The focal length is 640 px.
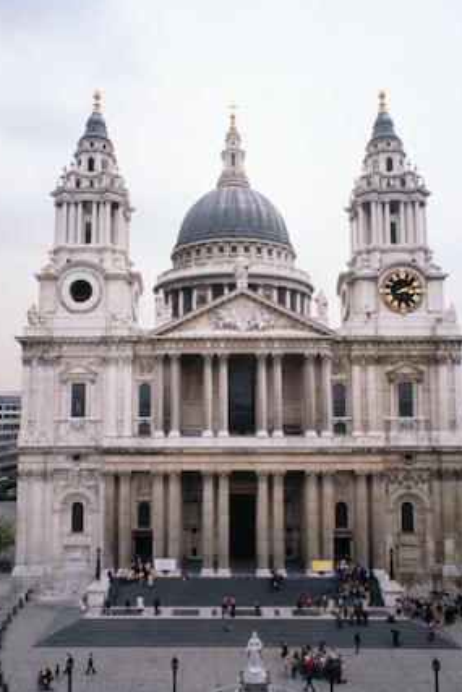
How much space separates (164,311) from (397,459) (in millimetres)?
21642

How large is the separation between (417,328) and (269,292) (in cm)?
1835

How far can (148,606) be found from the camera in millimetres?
40718

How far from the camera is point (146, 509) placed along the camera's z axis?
159ft

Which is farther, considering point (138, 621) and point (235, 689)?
point (138, 621)

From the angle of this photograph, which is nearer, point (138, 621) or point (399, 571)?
point (138, 621)

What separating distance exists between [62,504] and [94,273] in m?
18.1

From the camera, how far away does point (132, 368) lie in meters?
49.6

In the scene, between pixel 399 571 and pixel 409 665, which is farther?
pixel 399 571

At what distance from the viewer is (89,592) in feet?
135

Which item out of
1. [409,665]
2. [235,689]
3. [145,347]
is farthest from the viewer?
[145,347]

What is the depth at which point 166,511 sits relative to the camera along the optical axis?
4701cm

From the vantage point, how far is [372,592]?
4198cm

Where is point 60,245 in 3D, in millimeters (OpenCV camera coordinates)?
(-13708, -8089, 51630)

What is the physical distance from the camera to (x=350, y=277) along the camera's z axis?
52.1 meters

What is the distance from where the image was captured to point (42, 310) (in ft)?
167

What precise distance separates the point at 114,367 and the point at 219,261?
71.3 feet

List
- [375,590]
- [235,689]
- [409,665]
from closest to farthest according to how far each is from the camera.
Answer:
[235,689] < [409,665] < [375,590]

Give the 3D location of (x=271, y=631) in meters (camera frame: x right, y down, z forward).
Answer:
(2.37, 16.69, 37.10)

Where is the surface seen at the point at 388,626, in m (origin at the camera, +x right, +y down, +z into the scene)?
(9.23, 16.46, 37.20)

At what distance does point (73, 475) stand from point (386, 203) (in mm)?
33194

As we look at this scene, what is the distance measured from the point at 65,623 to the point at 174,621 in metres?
6.92

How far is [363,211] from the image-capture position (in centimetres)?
5350
